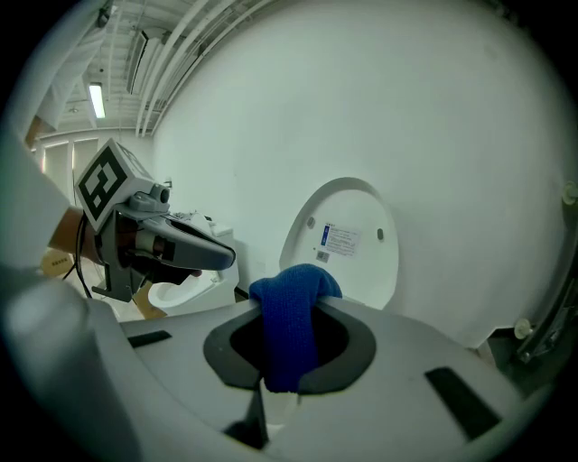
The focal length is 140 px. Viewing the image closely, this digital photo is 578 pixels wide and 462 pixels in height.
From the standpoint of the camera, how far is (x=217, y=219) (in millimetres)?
1119

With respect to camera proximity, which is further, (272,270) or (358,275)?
(272,270)

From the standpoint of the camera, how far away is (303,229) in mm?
576

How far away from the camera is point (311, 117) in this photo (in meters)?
0.538

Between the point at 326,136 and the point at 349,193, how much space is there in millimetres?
282

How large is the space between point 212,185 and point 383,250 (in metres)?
1.268

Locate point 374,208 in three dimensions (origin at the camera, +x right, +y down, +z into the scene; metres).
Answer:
(0.302, -0.063, 0.447)

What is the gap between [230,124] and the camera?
2.673 feet

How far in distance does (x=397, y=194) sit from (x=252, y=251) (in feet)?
2.963

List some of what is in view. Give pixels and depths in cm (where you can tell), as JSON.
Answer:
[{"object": "lid", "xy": [347, 244], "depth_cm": 49.7}, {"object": "cloth", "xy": [290, 335]}]

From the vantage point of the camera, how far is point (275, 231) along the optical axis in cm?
79.3

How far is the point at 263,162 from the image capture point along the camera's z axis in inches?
29.03

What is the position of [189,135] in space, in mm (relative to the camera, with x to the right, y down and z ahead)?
(-1181, -1055, 1193)

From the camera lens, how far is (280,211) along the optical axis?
748 millimetres

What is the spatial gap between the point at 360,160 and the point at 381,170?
9.3 cm

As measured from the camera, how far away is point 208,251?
0.400 feet

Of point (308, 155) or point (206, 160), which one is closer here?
point (308, 155)

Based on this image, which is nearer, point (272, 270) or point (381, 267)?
point (381, 267)
